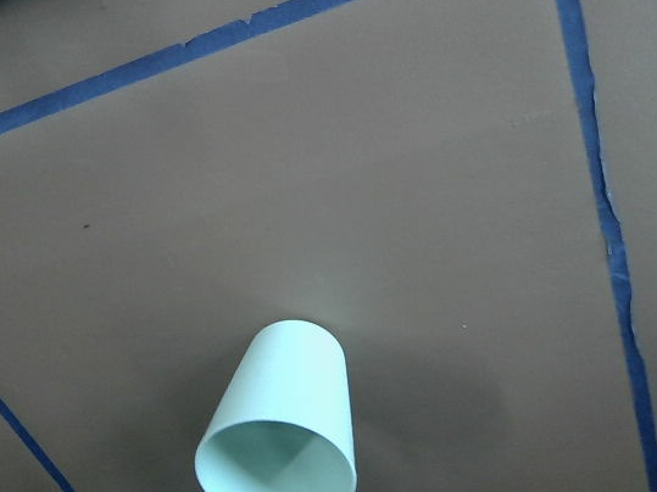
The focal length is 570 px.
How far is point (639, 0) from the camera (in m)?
0.238
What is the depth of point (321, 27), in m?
0.256
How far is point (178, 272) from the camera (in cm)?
32.3
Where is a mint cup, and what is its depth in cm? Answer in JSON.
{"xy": [277, 436], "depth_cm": 32.1}
